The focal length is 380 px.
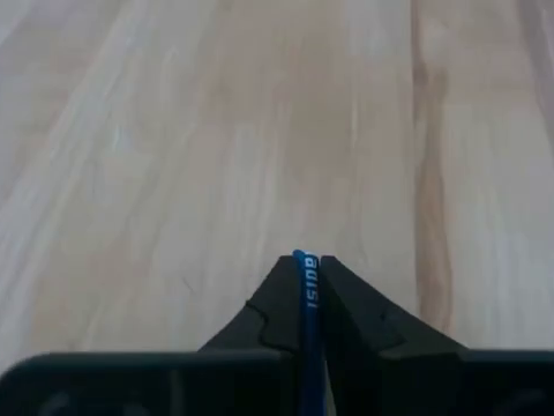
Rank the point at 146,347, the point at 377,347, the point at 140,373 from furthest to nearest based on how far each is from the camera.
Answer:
the point at 146,347 → the point at 377,347 → the point at 140,373

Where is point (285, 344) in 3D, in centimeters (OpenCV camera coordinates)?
(0.1, 2.2, 6.0)

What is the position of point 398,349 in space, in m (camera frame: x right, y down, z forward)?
(0.019, 0.022, 0.057)

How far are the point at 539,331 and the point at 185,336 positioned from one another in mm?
80

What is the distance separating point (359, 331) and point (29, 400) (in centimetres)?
4.9

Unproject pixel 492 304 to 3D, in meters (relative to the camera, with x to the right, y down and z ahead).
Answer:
(0.050, 0.022, 0.086)

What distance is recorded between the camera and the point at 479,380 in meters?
0.036

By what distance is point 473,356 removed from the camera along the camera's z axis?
3.6 centimetres

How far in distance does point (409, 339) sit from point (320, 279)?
0.031 m

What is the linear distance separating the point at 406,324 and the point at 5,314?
3.70 inches

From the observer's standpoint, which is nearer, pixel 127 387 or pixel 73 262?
pixel 127 387

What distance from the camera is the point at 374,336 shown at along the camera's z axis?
2.47 inches

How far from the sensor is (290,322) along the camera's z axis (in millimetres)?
68

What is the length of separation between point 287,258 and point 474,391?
0.063m

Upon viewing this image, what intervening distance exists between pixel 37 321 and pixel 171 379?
0.242 feet

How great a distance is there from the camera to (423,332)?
6.4cm

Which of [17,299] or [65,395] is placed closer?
[65,395]

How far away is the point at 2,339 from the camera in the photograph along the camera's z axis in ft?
0.290

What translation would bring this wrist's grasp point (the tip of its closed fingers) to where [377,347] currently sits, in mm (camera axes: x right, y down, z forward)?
(7, 2, -50)

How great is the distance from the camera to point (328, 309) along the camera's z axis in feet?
0.280

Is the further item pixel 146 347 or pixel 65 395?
pixel 146 347

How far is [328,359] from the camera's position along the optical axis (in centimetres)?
8.8

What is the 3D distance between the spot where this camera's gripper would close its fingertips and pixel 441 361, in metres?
0.070

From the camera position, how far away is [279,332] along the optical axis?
6.4cm

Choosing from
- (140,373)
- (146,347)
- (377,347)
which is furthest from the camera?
(146,347)
